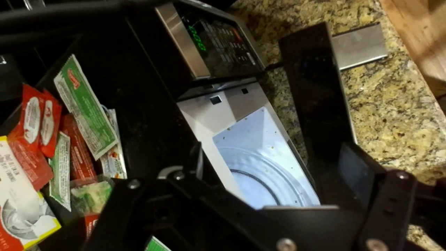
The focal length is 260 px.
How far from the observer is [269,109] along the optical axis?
42.7 cm

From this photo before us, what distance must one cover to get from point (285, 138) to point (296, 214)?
0.34 m

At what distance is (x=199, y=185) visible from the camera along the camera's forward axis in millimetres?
106

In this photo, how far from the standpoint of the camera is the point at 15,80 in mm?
448

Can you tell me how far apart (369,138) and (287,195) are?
0.17 meters

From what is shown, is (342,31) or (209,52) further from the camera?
(342,31)

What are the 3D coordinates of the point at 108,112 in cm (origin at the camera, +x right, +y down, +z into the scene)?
(-11.4, -1.3, 25.0)

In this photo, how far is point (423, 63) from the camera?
106.1 cm

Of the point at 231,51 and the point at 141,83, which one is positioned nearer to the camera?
the point at 141,83

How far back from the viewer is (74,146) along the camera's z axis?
291mm

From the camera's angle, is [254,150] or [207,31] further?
[254,150]

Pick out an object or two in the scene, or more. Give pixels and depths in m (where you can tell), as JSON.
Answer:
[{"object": "door", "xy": [315, 87]}, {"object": "handle", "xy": [361, 46], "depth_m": 0.396}]

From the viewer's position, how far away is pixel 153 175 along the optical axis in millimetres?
245

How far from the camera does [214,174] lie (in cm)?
21.4

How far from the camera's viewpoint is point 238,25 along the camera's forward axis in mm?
387

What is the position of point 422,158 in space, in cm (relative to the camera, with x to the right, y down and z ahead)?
(30.9, 5.1, 40.0)

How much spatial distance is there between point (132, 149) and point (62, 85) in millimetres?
108

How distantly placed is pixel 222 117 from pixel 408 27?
3.811 feet
